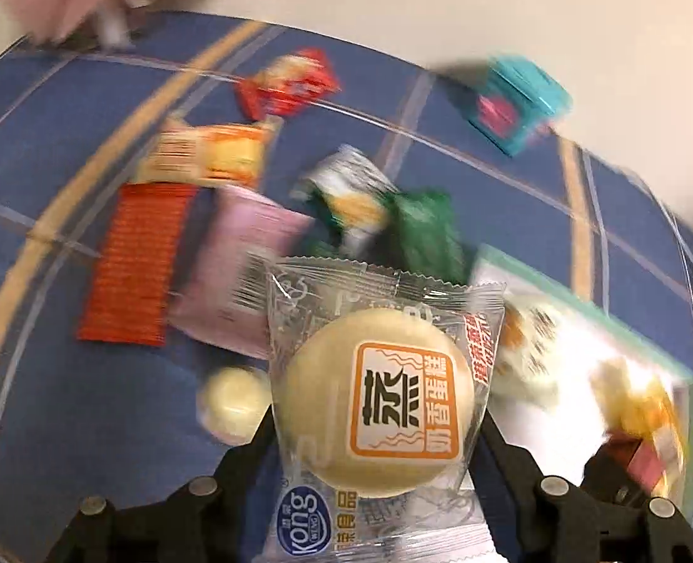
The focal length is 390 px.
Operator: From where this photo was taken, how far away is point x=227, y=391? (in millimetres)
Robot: 180 mm
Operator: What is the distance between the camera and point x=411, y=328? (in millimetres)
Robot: 91 mm
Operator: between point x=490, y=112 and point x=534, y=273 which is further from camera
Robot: point x=490, y=112
